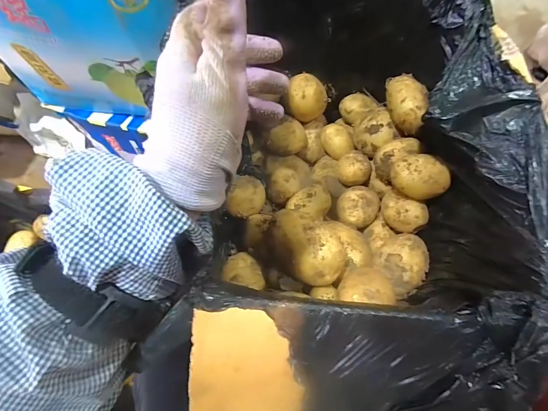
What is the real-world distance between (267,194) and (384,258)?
9.36 inches

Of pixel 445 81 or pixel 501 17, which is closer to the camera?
pixel 445 81

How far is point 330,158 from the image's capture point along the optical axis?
0.600 meters

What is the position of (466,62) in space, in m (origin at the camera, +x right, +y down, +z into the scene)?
(0.255, -0.189, 0.374)

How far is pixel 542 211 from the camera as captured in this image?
0.878 ft

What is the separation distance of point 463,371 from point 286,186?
380mm

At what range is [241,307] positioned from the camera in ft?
0.642

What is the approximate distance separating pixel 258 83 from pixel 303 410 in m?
0.268

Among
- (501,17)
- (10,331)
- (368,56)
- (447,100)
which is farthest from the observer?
(501,17)

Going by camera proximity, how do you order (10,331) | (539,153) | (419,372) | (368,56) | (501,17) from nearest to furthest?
(10,331), (419,372), (539,153), (368,56), (501,17)

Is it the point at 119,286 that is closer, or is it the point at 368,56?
the point at 119,286

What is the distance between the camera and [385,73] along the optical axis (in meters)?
0.547

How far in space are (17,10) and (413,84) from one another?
65.0 centimetres

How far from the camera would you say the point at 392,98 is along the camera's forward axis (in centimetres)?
48.2

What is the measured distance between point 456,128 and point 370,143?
182mm

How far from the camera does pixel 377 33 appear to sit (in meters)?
0.481

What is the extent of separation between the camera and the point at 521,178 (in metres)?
0.303

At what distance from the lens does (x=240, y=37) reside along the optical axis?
17.7 cm

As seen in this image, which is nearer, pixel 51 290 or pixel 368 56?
pixel 51 290

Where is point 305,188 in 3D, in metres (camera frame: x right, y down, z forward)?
(0.059, -0.030, 0.522)

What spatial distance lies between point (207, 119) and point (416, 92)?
419 mm

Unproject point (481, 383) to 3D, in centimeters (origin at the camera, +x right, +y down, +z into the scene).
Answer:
(16.1, 13.8, 21.5)

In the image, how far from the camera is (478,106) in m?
0.340
